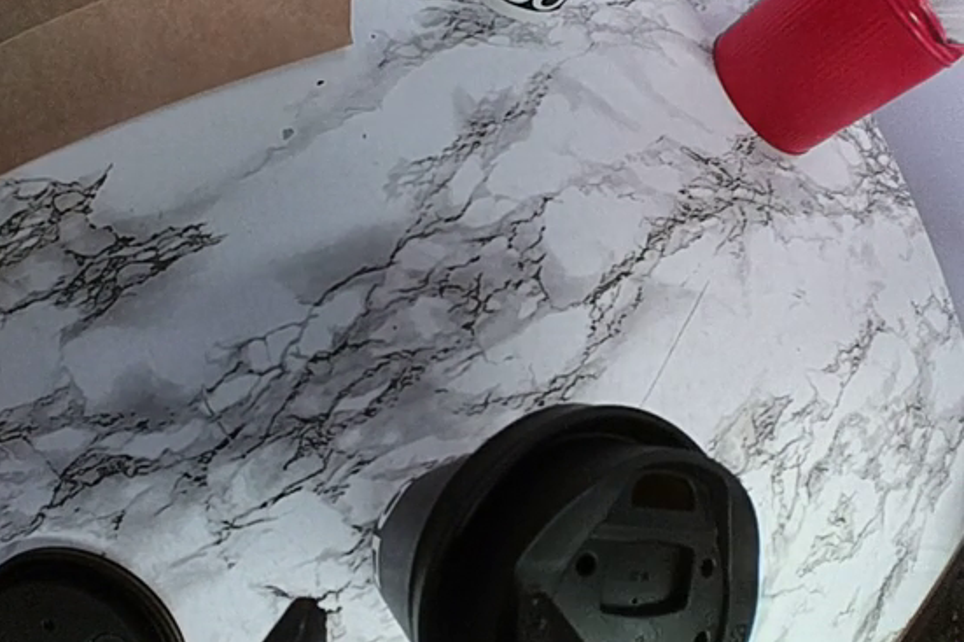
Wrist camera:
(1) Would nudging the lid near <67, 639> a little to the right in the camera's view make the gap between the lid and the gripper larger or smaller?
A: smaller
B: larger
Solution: A
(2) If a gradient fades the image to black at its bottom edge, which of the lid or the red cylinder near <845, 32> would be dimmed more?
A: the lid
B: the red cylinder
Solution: A
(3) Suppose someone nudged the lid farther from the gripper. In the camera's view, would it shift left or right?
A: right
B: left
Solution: B
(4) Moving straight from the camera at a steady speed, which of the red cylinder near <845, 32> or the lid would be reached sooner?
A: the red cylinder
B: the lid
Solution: B
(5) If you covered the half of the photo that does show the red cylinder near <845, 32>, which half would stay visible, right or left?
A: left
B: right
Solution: A
